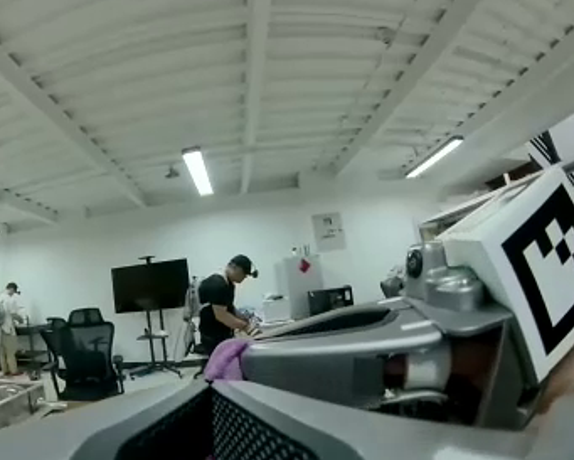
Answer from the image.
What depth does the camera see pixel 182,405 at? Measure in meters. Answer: 0.074 m
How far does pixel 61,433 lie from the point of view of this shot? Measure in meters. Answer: 0.040 m
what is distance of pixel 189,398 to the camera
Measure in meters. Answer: 0.079 m
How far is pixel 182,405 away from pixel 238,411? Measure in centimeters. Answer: 2.1 cm
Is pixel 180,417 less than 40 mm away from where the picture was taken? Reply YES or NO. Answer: NO
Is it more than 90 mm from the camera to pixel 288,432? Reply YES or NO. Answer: NO
